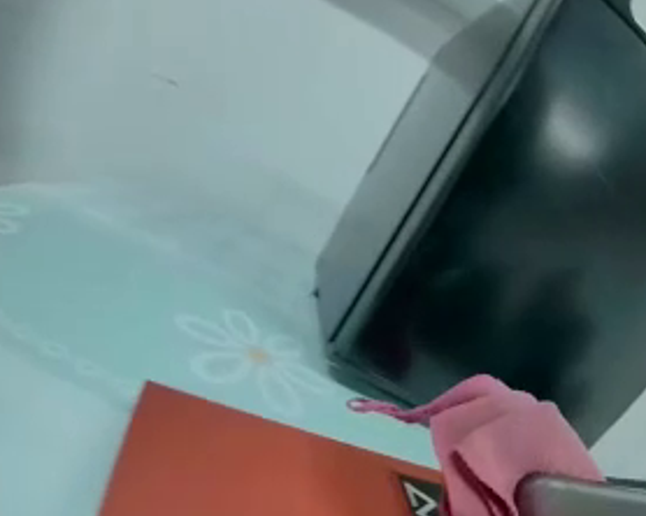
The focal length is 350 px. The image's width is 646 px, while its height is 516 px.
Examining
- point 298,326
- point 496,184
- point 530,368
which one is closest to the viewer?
point 496,184

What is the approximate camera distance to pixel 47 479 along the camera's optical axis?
0.351 feet

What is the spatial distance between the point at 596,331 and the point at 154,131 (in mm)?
929

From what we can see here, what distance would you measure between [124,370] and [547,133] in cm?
37.4

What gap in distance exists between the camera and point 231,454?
142mm

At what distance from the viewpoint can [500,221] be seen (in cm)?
29.7

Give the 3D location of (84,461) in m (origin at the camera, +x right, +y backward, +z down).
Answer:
(-0.116, -0.126, 0.090)

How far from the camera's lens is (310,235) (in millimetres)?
906

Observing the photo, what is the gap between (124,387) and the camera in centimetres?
18.9

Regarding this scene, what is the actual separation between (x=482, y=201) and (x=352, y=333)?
16.2cm

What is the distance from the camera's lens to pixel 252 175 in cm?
86.7

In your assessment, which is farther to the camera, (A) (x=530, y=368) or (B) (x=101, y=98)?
(B) (x=101, y=98)

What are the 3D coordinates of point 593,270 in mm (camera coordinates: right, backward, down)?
(264, -309, -5)

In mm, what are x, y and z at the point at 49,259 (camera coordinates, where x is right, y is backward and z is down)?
(-252, -285, -16)

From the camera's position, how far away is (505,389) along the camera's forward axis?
0.514ft

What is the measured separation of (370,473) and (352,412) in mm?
124

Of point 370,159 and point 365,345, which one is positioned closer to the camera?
point 365,345

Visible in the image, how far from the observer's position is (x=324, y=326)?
403 millimetres

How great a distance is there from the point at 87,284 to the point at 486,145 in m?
0.35

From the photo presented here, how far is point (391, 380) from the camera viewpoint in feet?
1.07

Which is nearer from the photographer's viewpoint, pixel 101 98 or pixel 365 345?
pixel 365 345

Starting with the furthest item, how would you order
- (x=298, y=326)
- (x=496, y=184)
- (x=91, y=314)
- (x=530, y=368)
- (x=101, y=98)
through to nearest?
1. (x=101, y=98)
2. (x=298, y=326)
3. (x=530, y=368)
4. (x=496, y=184)
5. (x=91, y=314)

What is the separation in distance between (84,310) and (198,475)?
0.19 meters
